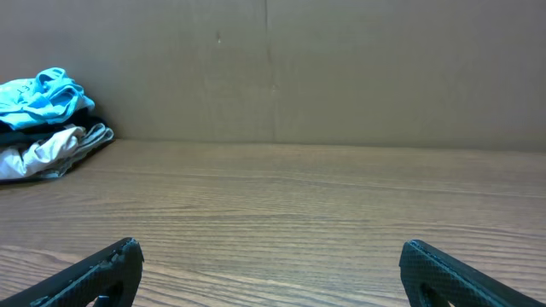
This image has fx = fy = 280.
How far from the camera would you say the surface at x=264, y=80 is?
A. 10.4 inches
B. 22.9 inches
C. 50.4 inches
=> B. 22.9 inches
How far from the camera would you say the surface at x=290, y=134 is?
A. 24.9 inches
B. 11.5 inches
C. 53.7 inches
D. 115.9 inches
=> A. 24.9 inches
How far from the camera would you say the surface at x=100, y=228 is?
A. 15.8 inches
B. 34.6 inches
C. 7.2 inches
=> A. 15.8 inches
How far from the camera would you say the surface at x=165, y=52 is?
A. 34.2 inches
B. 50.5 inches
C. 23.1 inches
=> C. 23.1 inches
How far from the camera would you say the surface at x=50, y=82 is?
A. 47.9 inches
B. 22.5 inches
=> B. 22.5 inches
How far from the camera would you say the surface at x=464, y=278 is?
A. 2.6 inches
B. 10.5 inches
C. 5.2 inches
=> A. 2.6 inches
